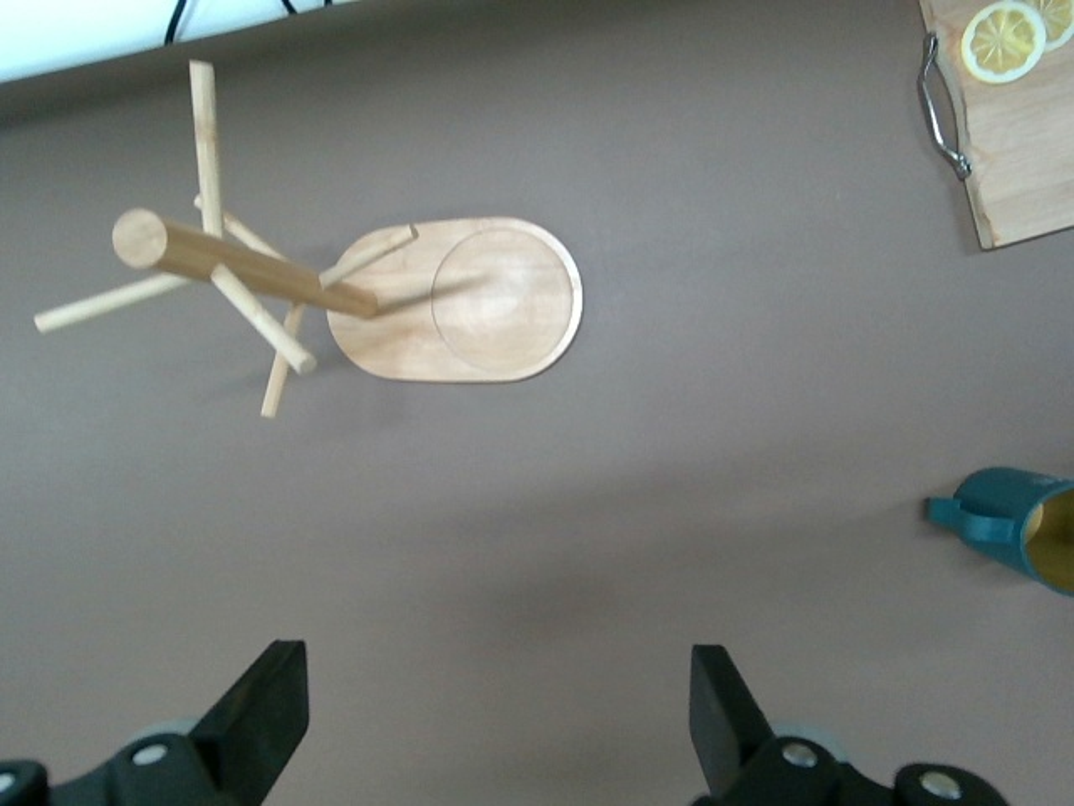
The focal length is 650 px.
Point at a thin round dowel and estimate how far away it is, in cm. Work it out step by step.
Position in the image: (103, 303)
Edge pixels: (38, 325), (182, 277)
Size in the image = √((182 − 38)² + (325 − 277)²) = 152 px
Real size ≈ 7.0 cm
Depth = focal length × real size / size in the image = 650 × 7.0 / 152 = 29.9 cm
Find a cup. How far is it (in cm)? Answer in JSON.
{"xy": [1012, 512], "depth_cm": 45.9}
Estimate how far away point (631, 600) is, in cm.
55.5
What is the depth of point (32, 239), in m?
0.565
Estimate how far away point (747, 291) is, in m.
0.534
